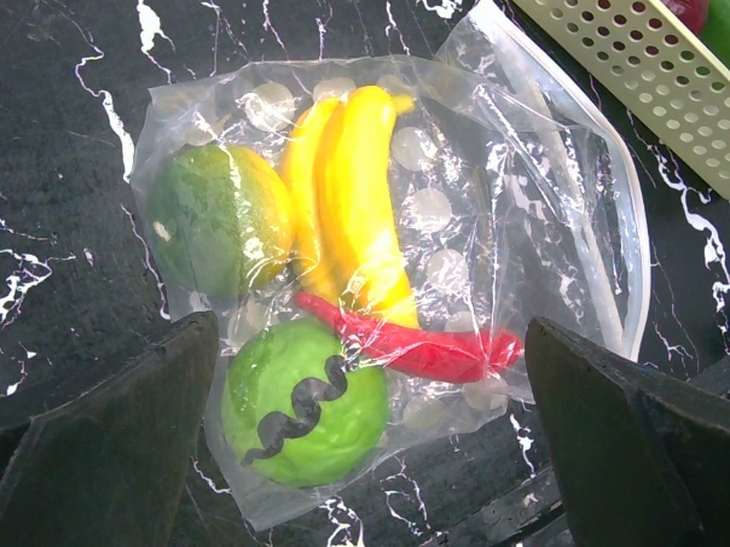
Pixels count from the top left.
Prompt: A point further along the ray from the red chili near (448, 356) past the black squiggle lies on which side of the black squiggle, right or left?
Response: left

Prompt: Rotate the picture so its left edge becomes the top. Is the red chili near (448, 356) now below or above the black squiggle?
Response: below

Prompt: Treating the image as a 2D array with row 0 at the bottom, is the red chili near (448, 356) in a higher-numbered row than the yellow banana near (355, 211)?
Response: no

